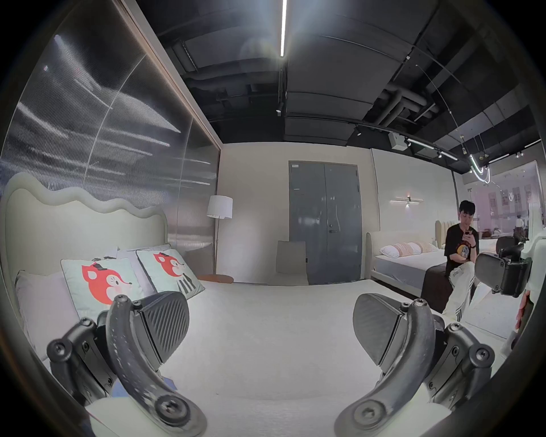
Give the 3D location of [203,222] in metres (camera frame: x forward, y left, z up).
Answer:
(2.378, 1.095, -0.058)

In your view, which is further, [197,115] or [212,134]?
[212,134]

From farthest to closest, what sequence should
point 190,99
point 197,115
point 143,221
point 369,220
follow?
point 369,220 > point 197,115 > point 190,99 > point 143,221

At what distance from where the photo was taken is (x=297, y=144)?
3020 millimetres

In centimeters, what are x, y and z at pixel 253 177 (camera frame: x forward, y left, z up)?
(297.6, 36.8, 77.3)

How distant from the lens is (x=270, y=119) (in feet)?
10.130

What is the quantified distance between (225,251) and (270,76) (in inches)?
124.93

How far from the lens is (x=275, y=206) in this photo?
2.913 metres

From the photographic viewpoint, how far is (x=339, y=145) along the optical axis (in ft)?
9.851

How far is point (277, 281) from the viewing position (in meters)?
1.634

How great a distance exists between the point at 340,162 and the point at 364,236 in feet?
5.106

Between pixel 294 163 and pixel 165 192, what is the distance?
2310mm

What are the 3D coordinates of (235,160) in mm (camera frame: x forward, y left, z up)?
(3022, 758, 1138)

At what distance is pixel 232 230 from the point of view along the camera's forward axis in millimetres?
2866

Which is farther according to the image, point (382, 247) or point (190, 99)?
point (382, 247)

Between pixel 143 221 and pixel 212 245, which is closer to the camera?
pixel 143 221

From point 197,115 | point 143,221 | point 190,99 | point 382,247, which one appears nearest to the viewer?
point 143,221

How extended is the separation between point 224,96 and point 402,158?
4303 millimetres

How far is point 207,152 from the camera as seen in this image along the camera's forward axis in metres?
2.479

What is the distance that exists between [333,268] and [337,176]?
1.787m

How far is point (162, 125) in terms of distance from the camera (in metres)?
1.242

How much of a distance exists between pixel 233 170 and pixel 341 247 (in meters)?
2.535

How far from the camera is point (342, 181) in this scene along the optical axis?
2.939 meters
